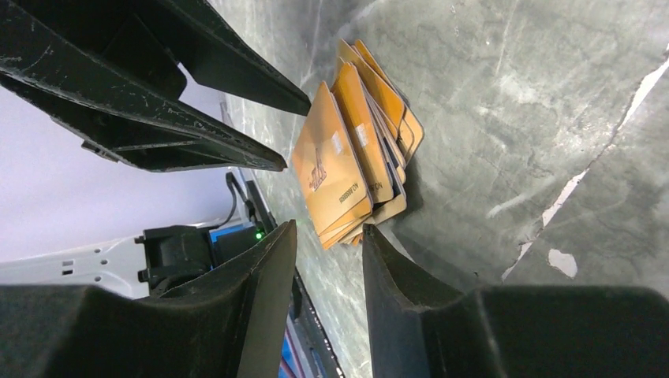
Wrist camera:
Prompt: Which of these is closer to the viewer: pixel (283, 21) or pixel (263, 227)?
Response: pixel (283, 21)

Prompt: Which of these is closer to the viewer: pixel (162, 65) or pixel (566, 172)?
Response: pixel (566, 172)

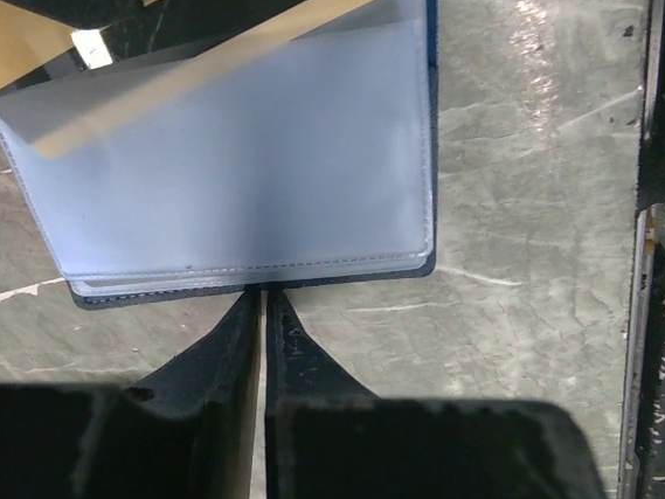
Prompt: Which of these is closer to the viewer: pixel (485, 98) or pixel (175, 5)?
Response: pixel (175, 5)

Prompt: Which of these is closer to the viewer: pixel (12, 70) or pixel (406, 170)?
Response: pixel (12, 70)

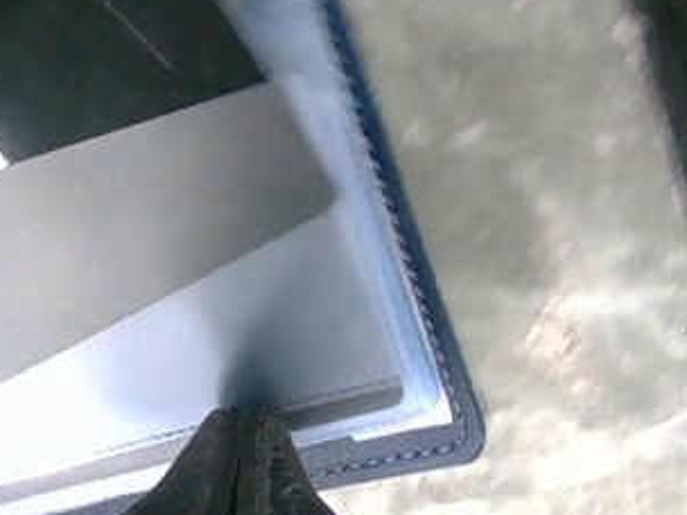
Prompt: Which of these is closer to the viewer: pixel (389, 455) or pixel (37, 35)?
Response: pixel (37, 35)

Prompt: Which of these is closer to the viewer: pixel (59, 409) or pixel (638, 98)?
Response: pixel (638, 98)

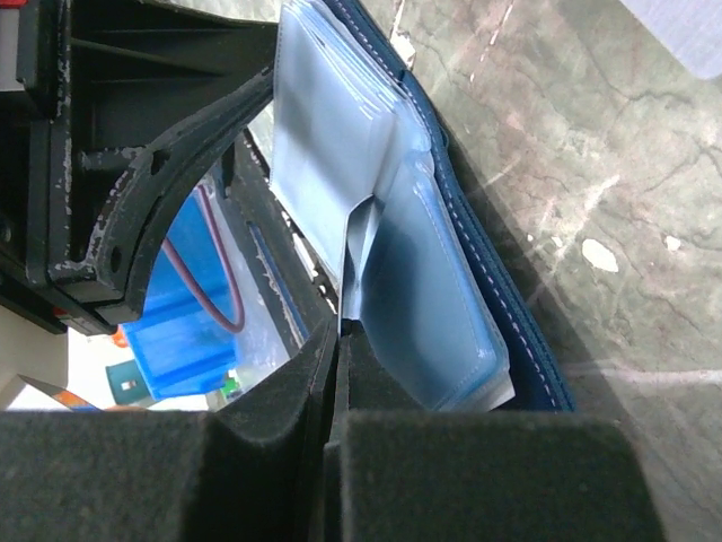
Prompt: Which of these is closer to the viewer: pixel (454, 263) or pixel (679, 353)?
Response: pixel (679, 353)

Prompt: Which of these is closer to the viewer: pixel (544, 211) or pixel (80, 241)?
Response: pixel (544, 211)

